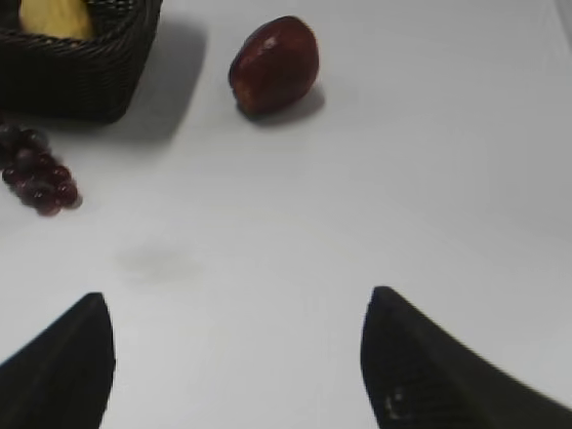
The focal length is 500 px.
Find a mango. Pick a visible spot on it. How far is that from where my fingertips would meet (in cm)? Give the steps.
Where the fingertips would meet: at (241, 333), depth ≈ 12.1 cm
Mango: at (54, 15), depth ≈ 44.1 cm
Forward = object depth − fingertip depth = 44.1 − 12.1 = 32.0 cm
Right of the fingertips ≈ -16.5 cm
Down from the fingertips ≈ -21.0 cm
Distance = √(forward² + right² + down²) = √(32.0² + (-16.5)² + (-21.0)²) = 41.7 cm
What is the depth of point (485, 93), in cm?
48.8
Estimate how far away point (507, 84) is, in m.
0.496
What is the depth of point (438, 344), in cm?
9.2
